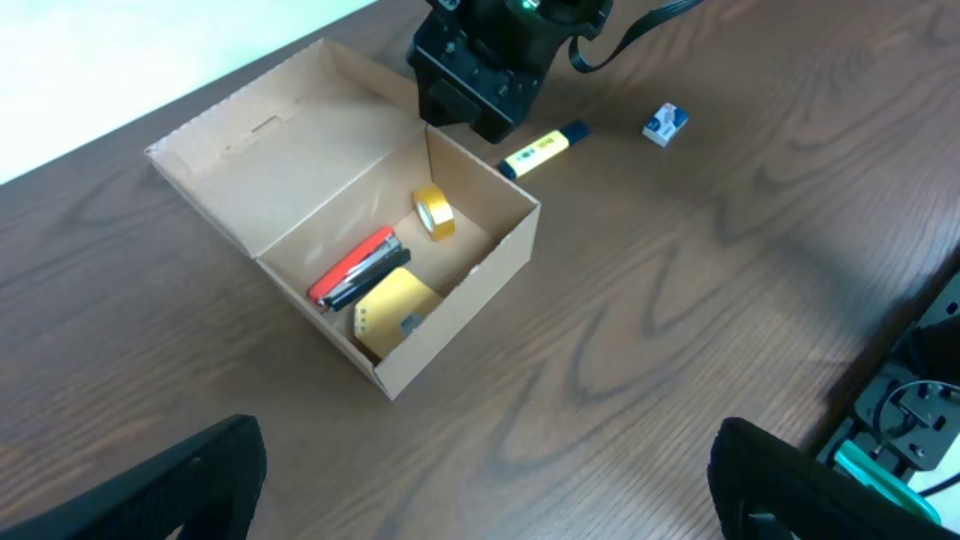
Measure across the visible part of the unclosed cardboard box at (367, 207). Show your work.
Physical span ≈ 29.4 cm
Opposite edges: (245, 87), (476, 313)
Span in pixels = √((476 − 245)² + (313 − 87)²) = 323 px
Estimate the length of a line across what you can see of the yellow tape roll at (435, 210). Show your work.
Physical span ≈ 5.3 cm
Opposite edges: (423, 188), (447, 236)
Span in pixels = √((447 − 423)² + (236 − 188)²) = 54 px
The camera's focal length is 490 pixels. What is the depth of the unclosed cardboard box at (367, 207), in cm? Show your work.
Depth = focal length × physical span ÷ span in pixels = 490 × 29.4 ÷ 323 = 44.6 cm
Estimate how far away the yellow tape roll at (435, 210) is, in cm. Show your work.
Depth = focal length × physical span ÷ span in pixels = 490 × 5.3 ÷ 54 = 48.1 cm
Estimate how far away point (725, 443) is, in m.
0.091
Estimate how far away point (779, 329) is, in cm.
46.5
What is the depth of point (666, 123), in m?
0.562
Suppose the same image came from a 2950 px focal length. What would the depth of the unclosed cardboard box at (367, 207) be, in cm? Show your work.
Depth = focal length × physical span ÷ span in pixels = 2950 × 29.4 ÷ 323 = 268.5 cm
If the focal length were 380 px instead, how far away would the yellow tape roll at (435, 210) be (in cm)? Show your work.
Depth = focal length × physical span ÷ span in pixels = 380 × 5.3 ÷ 54 = 37.3 cm
